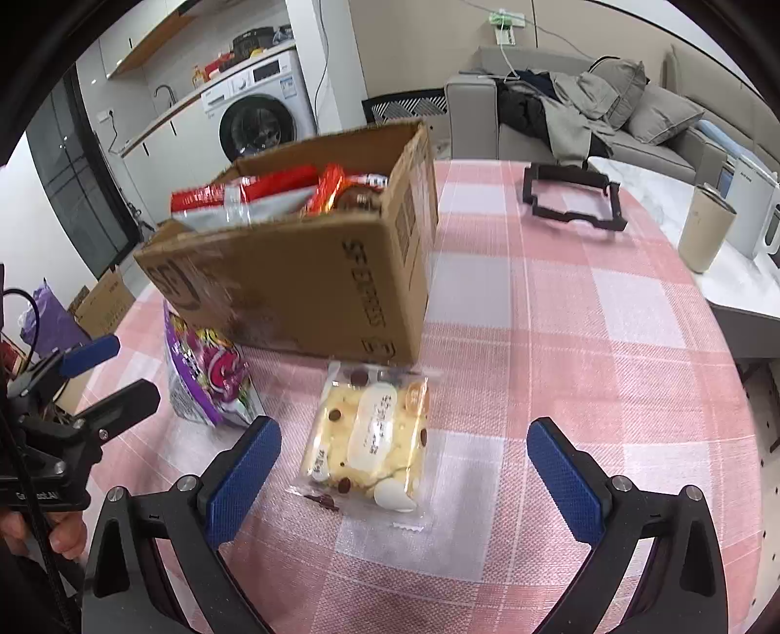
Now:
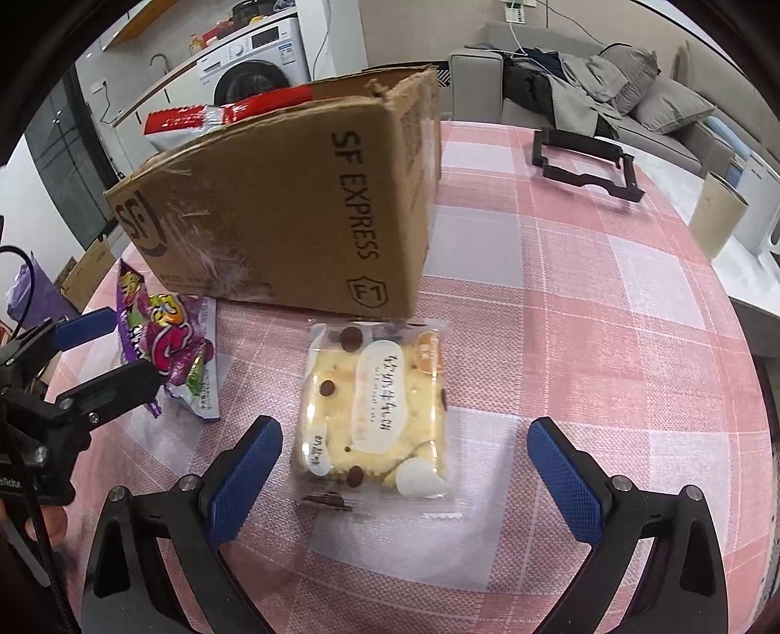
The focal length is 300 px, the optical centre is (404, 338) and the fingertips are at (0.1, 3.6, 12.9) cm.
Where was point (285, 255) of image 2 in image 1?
[310, 320]
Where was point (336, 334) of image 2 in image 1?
[348, 372]
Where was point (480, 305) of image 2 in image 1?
[473, 345]
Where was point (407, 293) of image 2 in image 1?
[410, 347]
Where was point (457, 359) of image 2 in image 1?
[449, 391]
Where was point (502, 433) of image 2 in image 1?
[488, 451]
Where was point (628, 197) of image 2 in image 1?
[613, 228]
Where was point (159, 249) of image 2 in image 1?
[192, 306]
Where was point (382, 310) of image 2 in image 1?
[390, 359]
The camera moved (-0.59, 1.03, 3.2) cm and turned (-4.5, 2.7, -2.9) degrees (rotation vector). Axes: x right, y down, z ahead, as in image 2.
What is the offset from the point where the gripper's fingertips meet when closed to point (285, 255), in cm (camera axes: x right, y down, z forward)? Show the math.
In image 1: (310, 320)
Lens distortion: too large to triangulate
Depth ≈ 11.7 cm
Right of the camera ≈ -5.1 cm
Down from the camera ≈ -3.5 cm
Offset = (right, down, depth) - fingertips = (-5.1, -3.5, 11.7) - (0.1, 3.6, 12.9) = (-5.2, -7.1, -1.2) cm
Is that point where the fingertips would close? no
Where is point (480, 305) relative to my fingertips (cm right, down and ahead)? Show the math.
In image 1: (473, 345)
Lens distortion: small
Without the rotation = (473, 345) rotated by (4.5, -2.7, 2.9) degrees = (458, 325)
Shift in x = 458 - 480 = -22 px
Pixels from centre = 458 - 404 = 54 px
Depth = (focal length · move right - pixels from centre · move ahead) / shift = (300 · (-0.59) - 54 · 3.2) / (-22) = (-177 - 172.8) / (-22) = -349.8 / (-22) = 15.9 cm
Right of the camera = (x - centre x) · depth / focal length = (480 - 404) · 15.9 / 300 = 4.0 cm
Down from the camera = (y - centre y) · depth / focal length = (305 - 338) · 15.9 / 300 = -1.7 cm
Offset = (right, down, depth) - fingertips = (4.0, -1.7, 15.9) - (0.1, 3.6, 12.9) = (3.9, -5.3, 3.0) cm
Is that point where the fingertips would close? no
